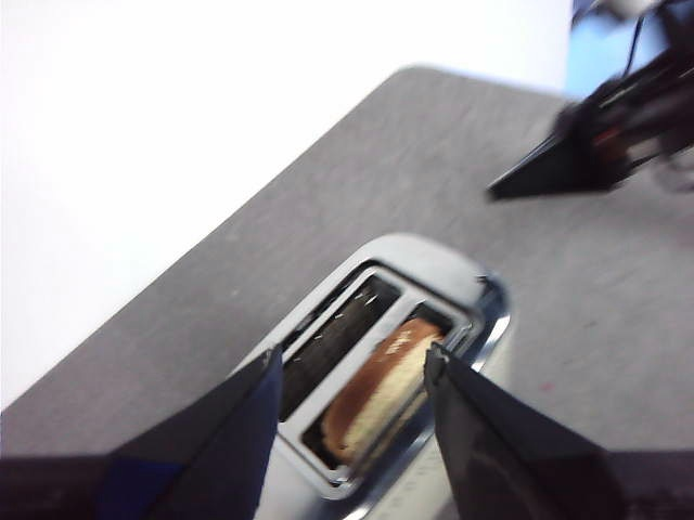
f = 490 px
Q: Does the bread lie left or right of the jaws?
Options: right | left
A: right
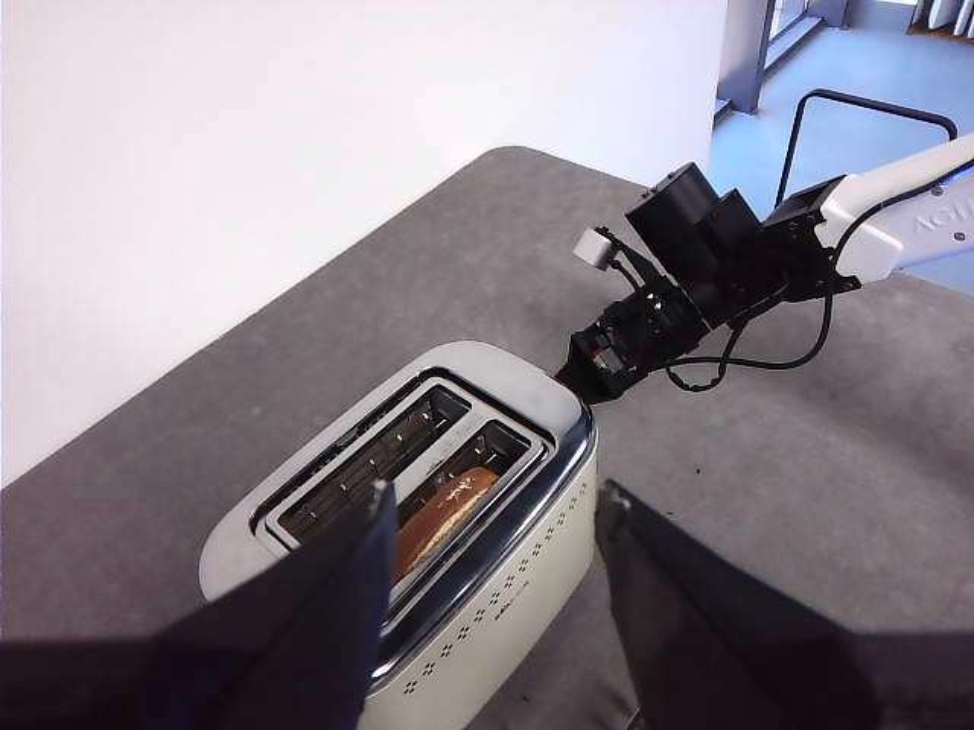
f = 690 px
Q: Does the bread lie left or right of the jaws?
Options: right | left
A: left
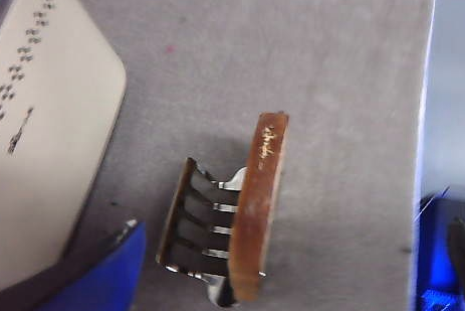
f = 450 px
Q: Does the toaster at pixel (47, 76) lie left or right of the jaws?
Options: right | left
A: left
